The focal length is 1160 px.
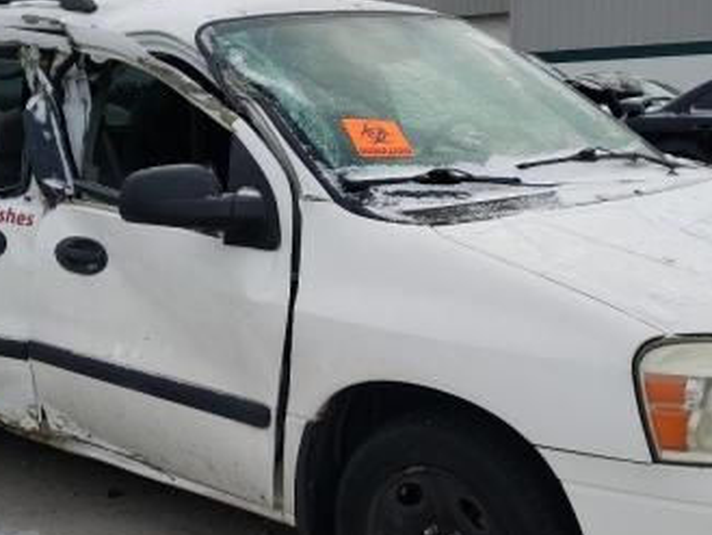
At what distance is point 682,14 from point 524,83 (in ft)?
95.4

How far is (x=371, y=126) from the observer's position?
321cm

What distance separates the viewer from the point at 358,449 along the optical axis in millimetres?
2877

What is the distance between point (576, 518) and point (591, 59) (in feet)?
103

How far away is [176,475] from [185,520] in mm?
582

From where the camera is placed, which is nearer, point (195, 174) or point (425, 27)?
point (195, 174)

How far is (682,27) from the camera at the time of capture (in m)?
31.2

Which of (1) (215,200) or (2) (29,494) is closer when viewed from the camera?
(1) (215,200)

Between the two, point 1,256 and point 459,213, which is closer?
point 459,213

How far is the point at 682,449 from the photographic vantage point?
7.55ft

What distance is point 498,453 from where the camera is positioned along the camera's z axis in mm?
2558

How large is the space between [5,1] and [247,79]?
1.33 metres

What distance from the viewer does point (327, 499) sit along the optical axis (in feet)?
9.89

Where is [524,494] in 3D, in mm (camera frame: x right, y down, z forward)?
(370, 497, 2502)

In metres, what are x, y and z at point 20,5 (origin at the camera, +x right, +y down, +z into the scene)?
(-1.11, -0.86, 3.96)

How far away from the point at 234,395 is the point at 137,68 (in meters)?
1.05

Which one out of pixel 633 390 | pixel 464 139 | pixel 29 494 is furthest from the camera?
pixel 29 494

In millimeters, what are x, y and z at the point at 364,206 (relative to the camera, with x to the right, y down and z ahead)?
(22, -147, 2854)

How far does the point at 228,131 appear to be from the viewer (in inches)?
125

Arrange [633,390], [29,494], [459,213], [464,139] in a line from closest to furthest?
[633,390]
[459,213]
[464,139]
[29,494]

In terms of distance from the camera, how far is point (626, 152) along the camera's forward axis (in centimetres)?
362

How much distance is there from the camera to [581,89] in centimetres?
448

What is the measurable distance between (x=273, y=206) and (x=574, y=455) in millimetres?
1030
